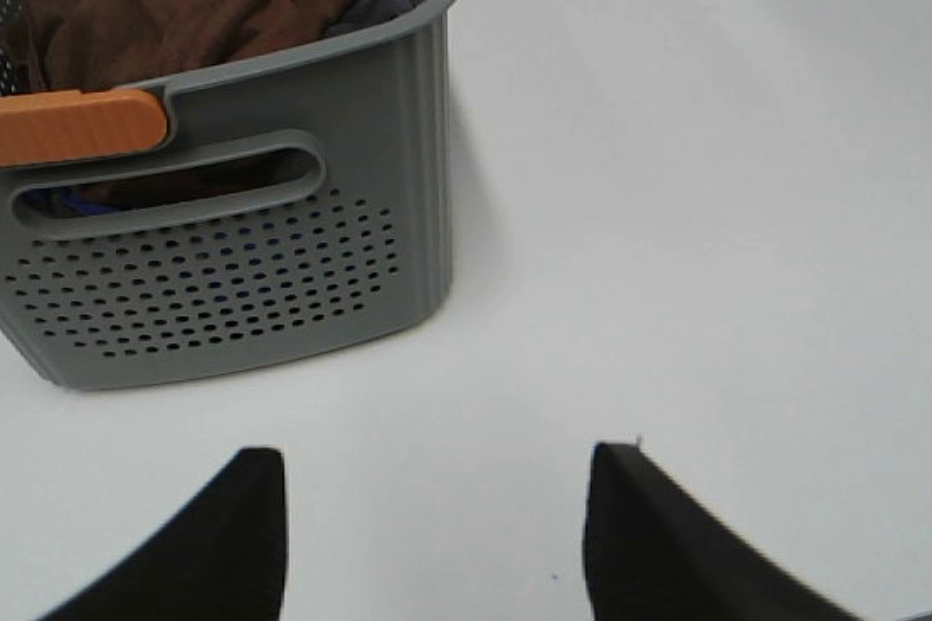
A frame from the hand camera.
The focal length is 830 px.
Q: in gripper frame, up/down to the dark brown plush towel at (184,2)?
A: 0.057 m up
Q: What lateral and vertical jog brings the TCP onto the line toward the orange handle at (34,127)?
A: 0.135 m to the left; 0.021 m up
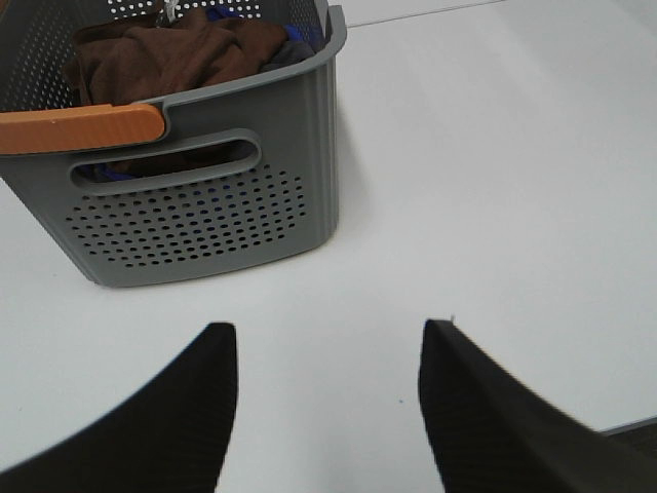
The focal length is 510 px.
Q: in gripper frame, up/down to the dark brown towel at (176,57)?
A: 0.052 m up
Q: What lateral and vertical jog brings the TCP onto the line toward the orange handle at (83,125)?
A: 0.135 m to the left; 0.022 m up
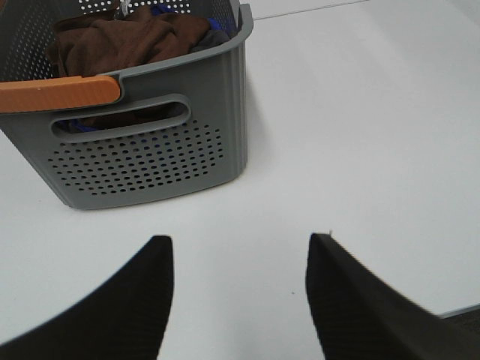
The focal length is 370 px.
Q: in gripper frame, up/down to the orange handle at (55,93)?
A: 0.020 m up
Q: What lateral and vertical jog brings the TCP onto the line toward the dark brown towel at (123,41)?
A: 0.125 m to the left; 0.052 m up
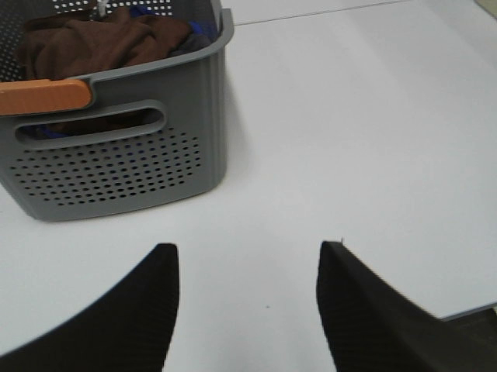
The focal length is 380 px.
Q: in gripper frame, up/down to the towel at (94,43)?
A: 0.052 m up
